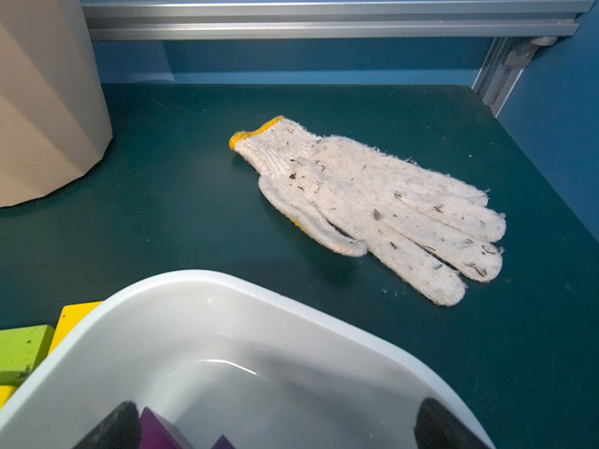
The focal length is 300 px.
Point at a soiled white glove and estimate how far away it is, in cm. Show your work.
Position in the image: (364, 200)
Edges: (236, 133), (500, 268)
Apparent span = √((500 - 236)² + (268 - 133)²) = 297 px
Real span ≈ 23.9 cm
Depth = focal length × real span / apparent span = 300 × 23.9 / 297 = 24.1 cm
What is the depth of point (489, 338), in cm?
18.5
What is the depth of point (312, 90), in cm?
38.6
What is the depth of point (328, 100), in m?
0.37
